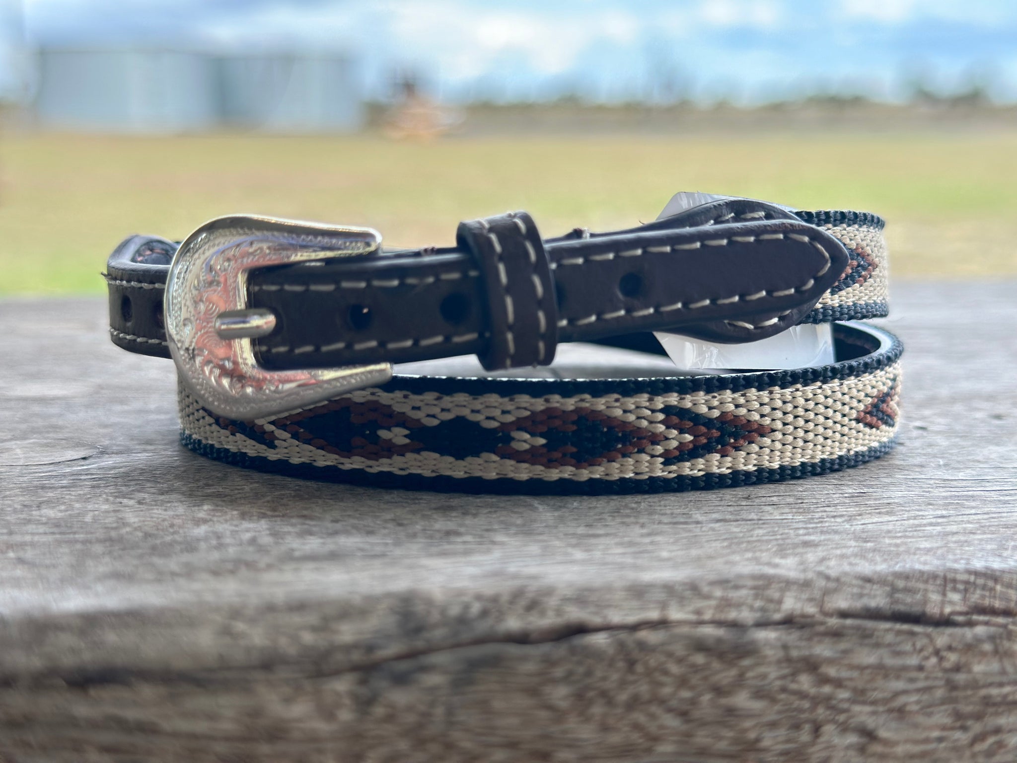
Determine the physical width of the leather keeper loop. About 1.2 cm
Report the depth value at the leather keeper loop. About 25.6 cm
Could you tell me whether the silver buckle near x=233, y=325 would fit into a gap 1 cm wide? No
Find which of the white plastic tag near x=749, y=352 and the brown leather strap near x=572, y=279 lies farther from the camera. The white plastic tag
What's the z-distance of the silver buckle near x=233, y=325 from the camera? About 25.6 cm
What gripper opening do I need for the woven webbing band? About 2.1 cm
